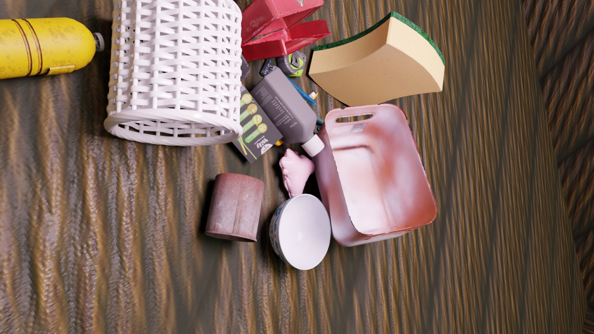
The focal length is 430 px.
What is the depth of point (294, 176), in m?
0.85
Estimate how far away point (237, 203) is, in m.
0.70
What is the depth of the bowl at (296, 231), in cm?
84.1
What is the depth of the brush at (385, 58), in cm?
93.7
